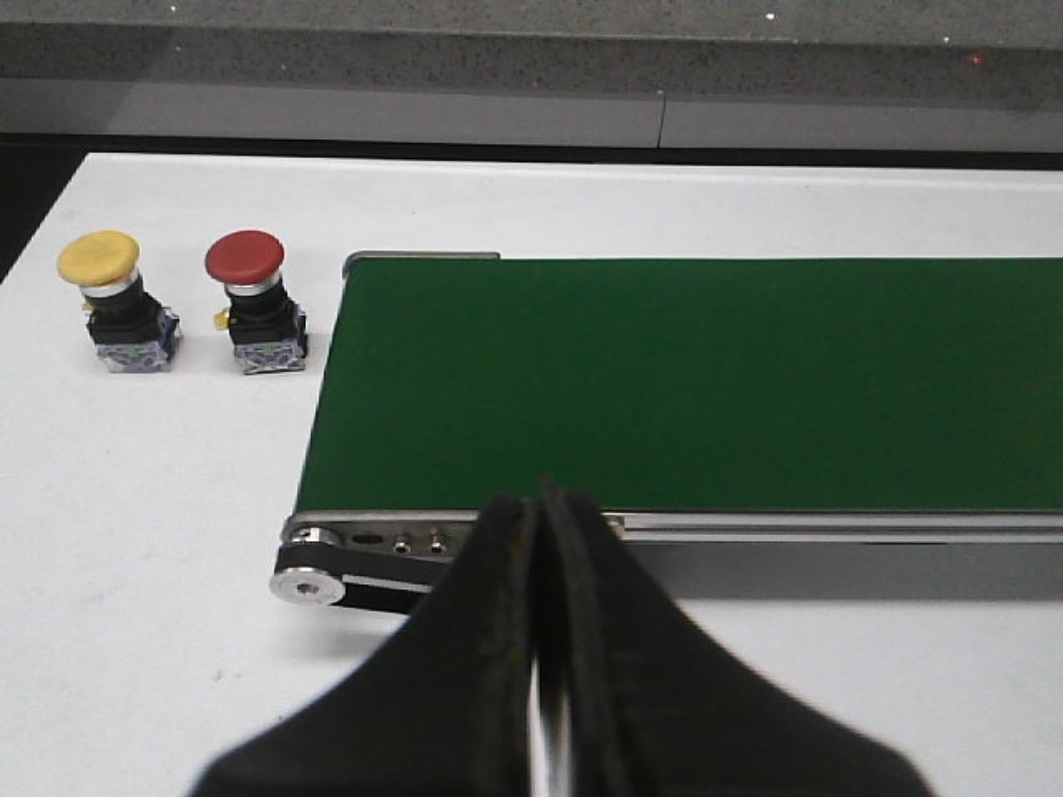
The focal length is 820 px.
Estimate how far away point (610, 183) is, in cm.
58.2
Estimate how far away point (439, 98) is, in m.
0.563
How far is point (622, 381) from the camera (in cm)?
36.7
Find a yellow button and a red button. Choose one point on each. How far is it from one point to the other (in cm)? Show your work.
Yellow button: pixel (102, 258), depth ≈ 40.8 cm
Red button: pixel (249, 256), depth ≈ 41.2 cm
Offset across the image ≈ 7.1 cm
Depth offset = 41.2 - 40.8 = 0.4 cm
Distance = √(offset across the image² + depth offset²) = √(7.1² + 0.4²) = 7.1 cm
